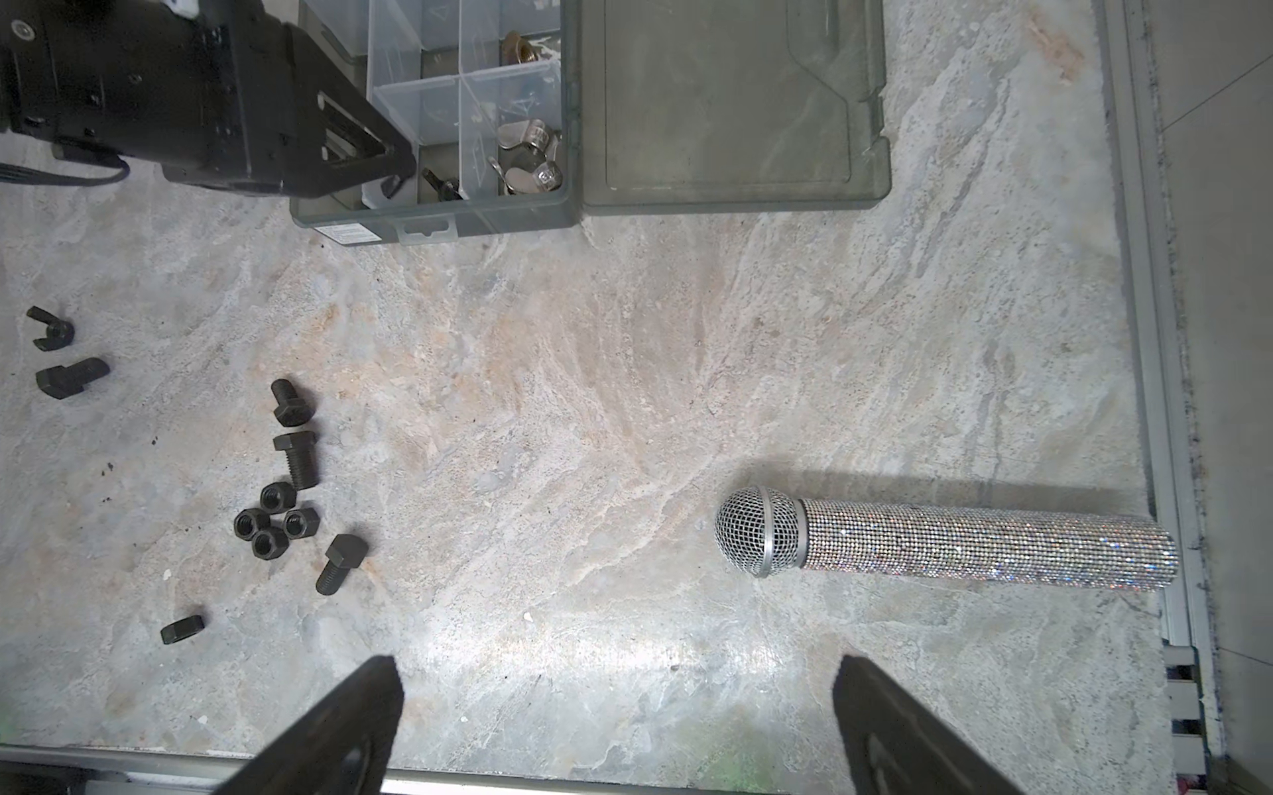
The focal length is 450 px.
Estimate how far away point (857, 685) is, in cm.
8.4
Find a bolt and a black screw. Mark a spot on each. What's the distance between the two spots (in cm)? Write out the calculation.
Bolt: at (347, 550), depth ≈ 32.3 cm
Black screw: at (294, 412), depth ≈ 33.9 cm
Gap in the image plane ≈ 10.6 cm
Depth gap = 33.9 - 32.3 = 1.6 cm
Total distance = √(gap in the image plane² + depth gap²) = √(10.6² + 1.6²) = 10.7 cm
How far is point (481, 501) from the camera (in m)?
0.329
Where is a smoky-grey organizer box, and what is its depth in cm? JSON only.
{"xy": [709, 103], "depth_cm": 31.9}
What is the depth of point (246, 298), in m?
0.371
